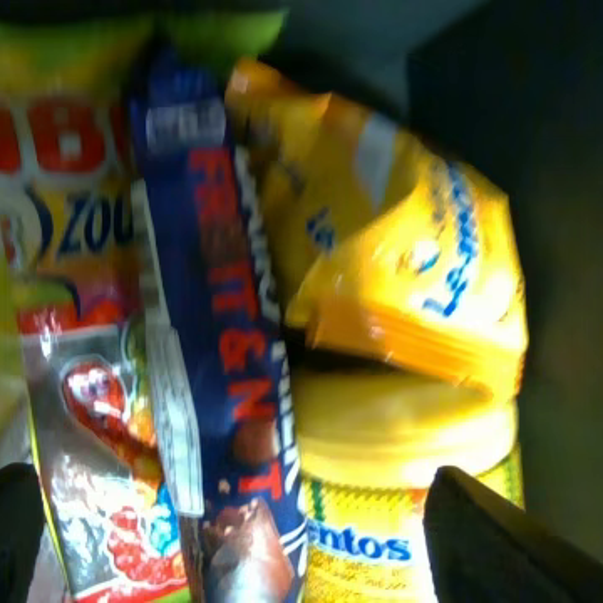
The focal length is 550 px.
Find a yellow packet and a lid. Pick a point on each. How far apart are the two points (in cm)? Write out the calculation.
Yellow packet: at (397, 268), depth: about 10.6 cm
Lid: at (389, 426), depth: about 11.1 cm
Offset across the image: about 3.2 cm
Depth offset = 11.1 - 10.6 = 0.5 cm
Distance = sqrt(offset across the image^2 + depth offset^2) = sqrt(3.2^2 + 0.5^2) = 3.2 cm
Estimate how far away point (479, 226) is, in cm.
11.2
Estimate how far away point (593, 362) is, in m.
0.115
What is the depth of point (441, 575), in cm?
8.8
